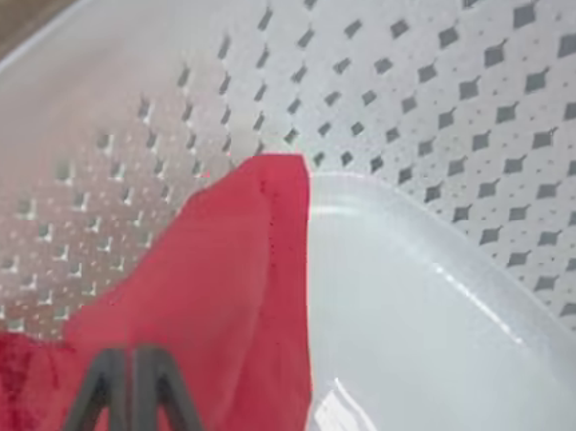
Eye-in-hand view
What depth would a depth sensor at the camera report for the point at (453, 39)? I need it in centimeters. Leave out the unit.
21.3
What depth would a depth sensor at the camera report for the point at (344, 167)? I need it in centimeters. Leave out the unit.
27.3
What depth would a depth sensor at the camera report for the point at (0, 59)? I need it in centimeters. Leave out the unit.
13.1
What depth would a depth sensor at the camera report for the point at (377, 234)? I need it in centimeters. Leave out the unit.
27.6
What depth would a depth sensor at the camera report for the point at (493, 359)? I need it in centimeters. Leave out the unit.
26.7
What depth would a depth sensor at the camera report for the point at (54, 3)? I need it in centimeters. Leave out the unit.
13.4
What's the range from the camera to the point at (424, 76)? I need it in centimeters. Leave out the unit.
22.9
Determine the distance from the point at (453, 39) to the point at (0, 59). I need it in centimeters. Leave out the unit.
13.3
